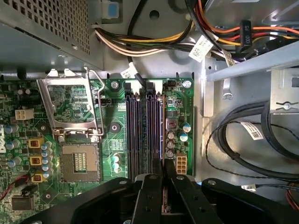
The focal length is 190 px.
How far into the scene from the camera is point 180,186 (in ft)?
0.335

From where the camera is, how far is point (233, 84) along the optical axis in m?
0.192

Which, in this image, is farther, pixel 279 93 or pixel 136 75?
pixel 136 75

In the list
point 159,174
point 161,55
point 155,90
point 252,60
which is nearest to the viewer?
point 252,60

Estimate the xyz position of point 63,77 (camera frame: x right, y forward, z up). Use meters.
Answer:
(-0.075, 0.159, 0.032)

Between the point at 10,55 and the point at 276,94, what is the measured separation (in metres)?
0.188

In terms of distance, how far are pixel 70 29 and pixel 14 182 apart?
17.4 cm

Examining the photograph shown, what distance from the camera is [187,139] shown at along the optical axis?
0.180 meters

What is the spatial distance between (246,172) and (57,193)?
0.206m

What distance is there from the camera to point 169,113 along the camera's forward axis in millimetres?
185

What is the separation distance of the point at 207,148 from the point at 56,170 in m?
0.163

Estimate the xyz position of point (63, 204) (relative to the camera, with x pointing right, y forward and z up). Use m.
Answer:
(-0.039, 0.083, -0.041)

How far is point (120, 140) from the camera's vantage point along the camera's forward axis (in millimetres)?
190

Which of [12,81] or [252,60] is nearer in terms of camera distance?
[252,60]

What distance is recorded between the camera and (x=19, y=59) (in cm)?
12.5

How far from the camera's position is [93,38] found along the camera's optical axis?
161 mm

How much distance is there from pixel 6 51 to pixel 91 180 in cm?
14.1

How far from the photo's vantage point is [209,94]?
0.187m

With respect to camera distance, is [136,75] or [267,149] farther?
[267,149]

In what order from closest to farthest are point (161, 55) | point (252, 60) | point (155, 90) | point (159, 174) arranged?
point (252, 60) < point (159, 174) < point (155, 90) < point (161, 55)

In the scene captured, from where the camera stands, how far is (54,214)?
75 mm

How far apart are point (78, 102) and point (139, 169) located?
0.304 ft

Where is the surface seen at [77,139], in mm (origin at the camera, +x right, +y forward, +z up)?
(-75, 189, -26)
